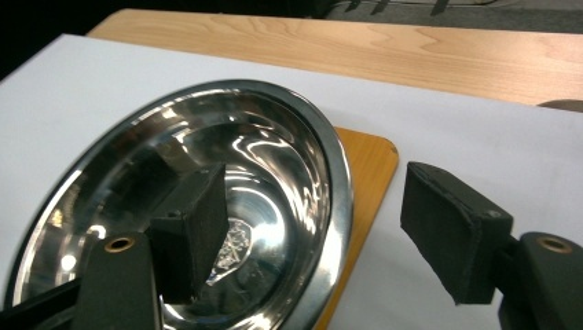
Looking through the camera, pixel (x=194, y=40) is about 336 millimeters away.
In this photo, of pixel (x=374, y=294) and pixel (x=510, y=116), the more distant one is pixel (x=510, y=116).
Comparing pixel (x=409, y=286) and pixel (x=260, y=222), the smaller distance from the camera belongs to pixel (x=409, y=286).
From where the picture was taken, pixel (x=222, y=33) is about 327 millimeters away.
In camera coordinates, pixel (x=420, y=113) has a depth of 169 millimeters.
The straight-line distance between pixel (x=409, y=286) and pixel (x=222, y=33) is 308 millimeters.
